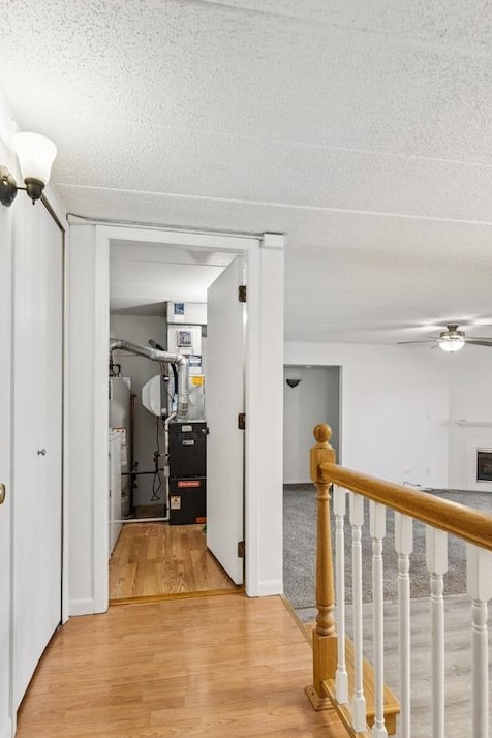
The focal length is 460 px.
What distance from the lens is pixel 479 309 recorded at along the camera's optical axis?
4.93 meters

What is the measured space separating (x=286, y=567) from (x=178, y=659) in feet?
5.34

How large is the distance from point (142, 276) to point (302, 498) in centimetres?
383

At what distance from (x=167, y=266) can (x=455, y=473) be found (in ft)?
19.2

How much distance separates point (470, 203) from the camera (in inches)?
90.9

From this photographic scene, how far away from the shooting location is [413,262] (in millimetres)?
3304

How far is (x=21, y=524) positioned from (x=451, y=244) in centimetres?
283

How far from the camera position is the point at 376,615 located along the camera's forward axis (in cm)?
128

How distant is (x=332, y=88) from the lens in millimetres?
1473

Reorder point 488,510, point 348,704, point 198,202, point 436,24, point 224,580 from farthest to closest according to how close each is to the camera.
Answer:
1. point 488,510
2. point 224,580
3. point 198,202
4. point 348,704
5. point 436,24

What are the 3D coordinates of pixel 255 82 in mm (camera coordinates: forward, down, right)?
(1465, -876, 32)

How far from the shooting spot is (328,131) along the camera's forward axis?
5.63ft

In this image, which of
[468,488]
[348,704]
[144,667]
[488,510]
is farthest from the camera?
[468,488]

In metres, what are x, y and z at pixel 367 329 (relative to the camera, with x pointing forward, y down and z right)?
(6.04, -0.51, 1.61)

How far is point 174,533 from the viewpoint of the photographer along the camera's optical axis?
3996 millimetres

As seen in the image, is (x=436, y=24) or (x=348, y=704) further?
(x=348, y=704)

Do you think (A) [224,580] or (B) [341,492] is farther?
(A) [224,580]

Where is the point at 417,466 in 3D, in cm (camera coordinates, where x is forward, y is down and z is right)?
(714, 158, 274)

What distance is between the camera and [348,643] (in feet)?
7.05

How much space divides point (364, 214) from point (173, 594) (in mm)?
2399

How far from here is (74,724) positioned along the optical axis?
1.52 m

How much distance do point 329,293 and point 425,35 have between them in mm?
2987

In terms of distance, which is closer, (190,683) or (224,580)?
(190,683)
